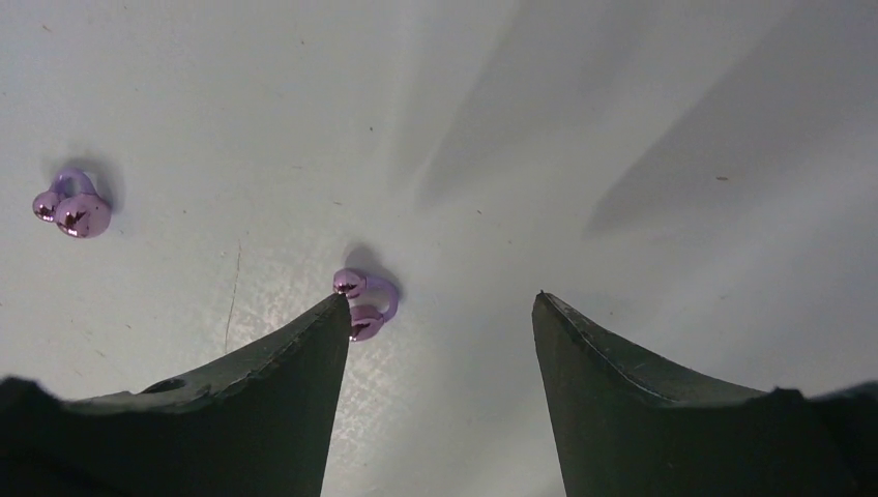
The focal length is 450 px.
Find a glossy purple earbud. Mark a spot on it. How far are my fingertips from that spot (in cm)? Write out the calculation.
Where the fingertips would meet: pixel (441, 301), depth ~ 14.9 cm
Glossy purple earbud: pixel (81, 216), depth ~ 17.4 cm
Forward = object depth - fingertip depth = 17.4 - 14.9 = 2.5 cm
Right of the fingertips ~ -14.2 cm
Down from the fingertips ~ -3.0 cm
Straight-line distance = sqrt(forward**2 + right**2 + down**2) = sqrt(2.5**2 + (-14.2)**2 + (-3.0)**2) = 14.7 cm
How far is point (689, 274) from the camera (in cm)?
16.0
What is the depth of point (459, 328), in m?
0.189
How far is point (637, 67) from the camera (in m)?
0.130
